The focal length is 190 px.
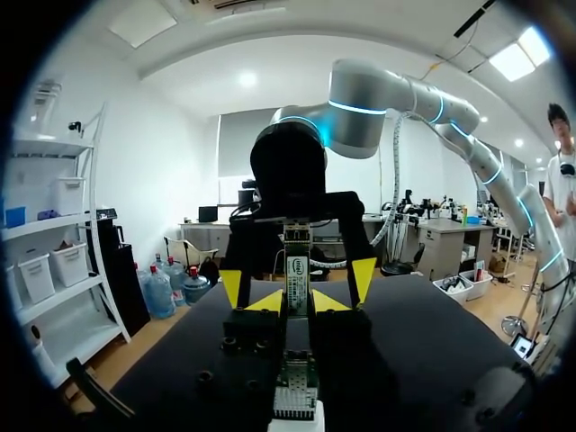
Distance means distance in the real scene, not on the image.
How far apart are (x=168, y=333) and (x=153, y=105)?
2.65 meters

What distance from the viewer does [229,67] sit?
1538 millimetres

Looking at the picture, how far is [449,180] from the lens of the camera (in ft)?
8.23

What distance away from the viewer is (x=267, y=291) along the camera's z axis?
51.5 cm

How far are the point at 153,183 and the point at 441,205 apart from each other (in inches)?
157.84

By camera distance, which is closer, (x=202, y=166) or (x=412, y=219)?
(x=412, y=219)

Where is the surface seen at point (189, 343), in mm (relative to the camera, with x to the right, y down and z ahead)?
(-207, 237, 263)

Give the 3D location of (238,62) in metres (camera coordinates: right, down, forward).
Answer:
(-0.656, -1.753, 1.485)

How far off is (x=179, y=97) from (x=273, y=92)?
1400mm

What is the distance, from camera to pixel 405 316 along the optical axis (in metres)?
0.34

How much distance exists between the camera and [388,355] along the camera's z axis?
0.23 metres

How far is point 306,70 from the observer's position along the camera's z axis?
1.75 meters

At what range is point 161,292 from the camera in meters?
1.27

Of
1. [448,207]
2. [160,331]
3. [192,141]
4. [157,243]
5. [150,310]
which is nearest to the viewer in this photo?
[160,331]

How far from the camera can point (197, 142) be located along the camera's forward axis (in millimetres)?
2777

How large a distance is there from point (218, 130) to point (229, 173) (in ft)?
2.87

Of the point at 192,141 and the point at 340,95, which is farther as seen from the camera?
the point at 192,141

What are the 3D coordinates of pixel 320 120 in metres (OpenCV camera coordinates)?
(0.040, -0.167, 0.284)

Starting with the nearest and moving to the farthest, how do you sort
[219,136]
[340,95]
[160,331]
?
[340,95] → [160,331] → [219,136]

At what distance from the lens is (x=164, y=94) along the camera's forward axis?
170.4cm

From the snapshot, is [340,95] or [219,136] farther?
[219,136]

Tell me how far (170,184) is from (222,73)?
164.4 cm

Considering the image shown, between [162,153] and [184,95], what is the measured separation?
907 millimetres
